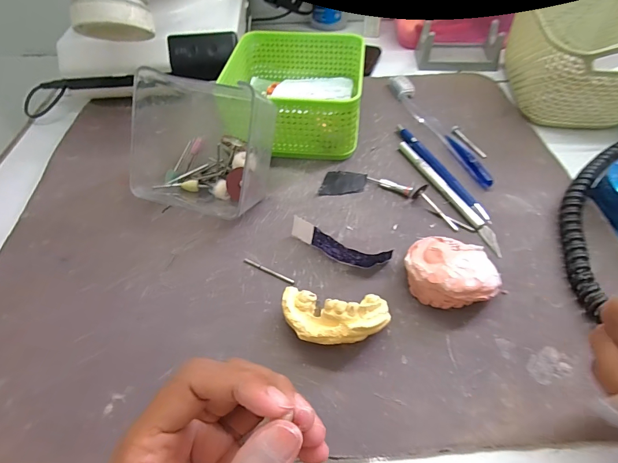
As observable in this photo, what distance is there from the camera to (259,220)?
30.2 cm

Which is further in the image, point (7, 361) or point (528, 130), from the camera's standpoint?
point (528, 130)

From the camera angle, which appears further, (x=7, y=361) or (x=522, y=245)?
(x=522, y=245)

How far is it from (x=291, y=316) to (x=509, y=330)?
0.476 feet

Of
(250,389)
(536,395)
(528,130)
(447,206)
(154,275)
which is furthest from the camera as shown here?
(528,130)

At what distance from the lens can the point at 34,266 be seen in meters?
0.275

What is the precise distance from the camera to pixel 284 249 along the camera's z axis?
28.3 cm

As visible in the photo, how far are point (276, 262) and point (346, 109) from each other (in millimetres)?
144

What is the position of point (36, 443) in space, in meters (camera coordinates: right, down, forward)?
(-0.154, 0.120, 0.202)

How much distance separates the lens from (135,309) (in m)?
0.254

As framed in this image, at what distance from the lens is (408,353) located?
230 mm

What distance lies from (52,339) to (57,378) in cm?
2.8

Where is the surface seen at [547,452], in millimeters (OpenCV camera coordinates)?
(132, 122, 197)

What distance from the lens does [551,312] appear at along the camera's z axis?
244 mm

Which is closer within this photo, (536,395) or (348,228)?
(536,395)

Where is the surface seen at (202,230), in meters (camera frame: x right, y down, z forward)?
(-0.089, -0.001, 0.299)

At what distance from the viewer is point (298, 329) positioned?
0.732 feet

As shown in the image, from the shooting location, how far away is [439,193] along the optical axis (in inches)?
12.36

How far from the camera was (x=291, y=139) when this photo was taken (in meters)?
0.334

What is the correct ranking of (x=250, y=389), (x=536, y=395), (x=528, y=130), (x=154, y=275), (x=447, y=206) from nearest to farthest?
1. (x=250, y=389)
2. (x=536, y=395)
3. (x=154, y=275)
4. (x=447, y=206)
5. (x=528, y=130)

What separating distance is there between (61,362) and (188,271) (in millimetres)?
96

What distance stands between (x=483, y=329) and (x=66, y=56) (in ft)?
1.526

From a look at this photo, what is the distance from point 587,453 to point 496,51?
0.427 m
